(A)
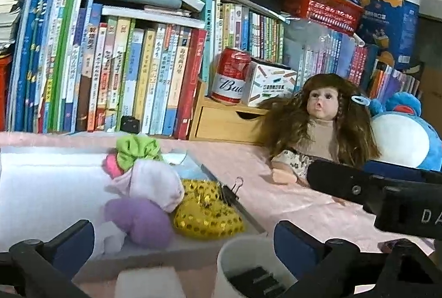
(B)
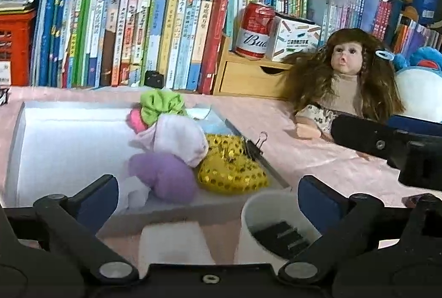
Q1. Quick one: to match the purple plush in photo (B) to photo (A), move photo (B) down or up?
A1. down

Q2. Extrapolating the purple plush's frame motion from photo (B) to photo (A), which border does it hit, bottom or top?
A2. bottom

